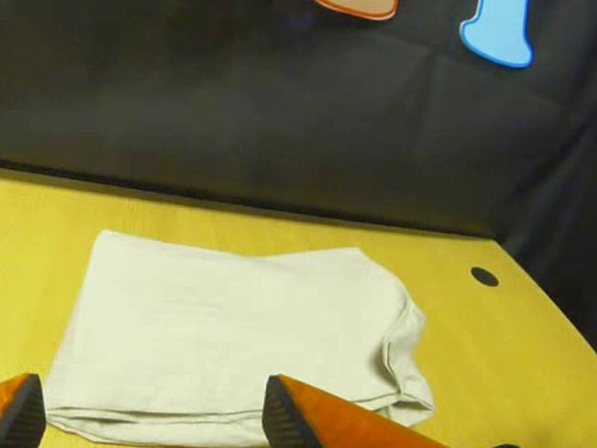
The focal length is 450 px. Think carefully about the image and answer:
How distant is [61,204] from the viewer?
477mm

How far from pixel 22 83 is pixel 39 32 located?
0.073 metres

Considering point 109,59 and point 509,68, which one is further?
point 509,68

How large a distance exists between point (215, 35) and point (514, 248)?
0.708m

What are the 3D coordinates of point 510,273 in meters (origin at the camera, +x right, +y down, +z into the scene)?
(0.373, 0.098, 0.696)

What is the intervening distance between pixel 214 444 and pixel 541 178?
0.736 m

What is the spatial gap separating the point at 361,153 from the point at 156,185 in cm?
27.8

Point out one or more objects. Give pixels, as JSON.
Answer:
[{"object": "white trousers", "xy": [225, 337]}]

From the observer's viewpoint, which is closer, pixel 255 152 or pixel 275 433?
pixel 275 433

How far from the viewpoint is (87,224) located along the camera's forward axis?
1.516 feet

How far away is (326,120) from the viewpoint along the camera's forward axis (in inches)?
21.25

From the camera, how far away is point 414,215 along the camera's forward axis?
68.6cm

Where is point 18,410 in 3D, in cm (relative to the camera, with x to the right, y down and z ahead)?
(-8.0, 6.9, 10.5)

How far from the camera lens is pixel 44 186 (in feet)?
1.637

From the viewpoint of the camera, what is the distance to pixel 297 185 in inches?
23.25

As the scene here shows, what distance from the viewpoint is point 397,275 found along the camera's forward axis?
0.576 metres

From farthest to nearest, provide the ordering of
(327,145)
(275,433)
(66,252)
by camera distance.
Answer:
(327,145), (66,252), (275,433)

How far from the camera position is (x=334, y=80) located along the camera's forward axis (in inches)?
20.09
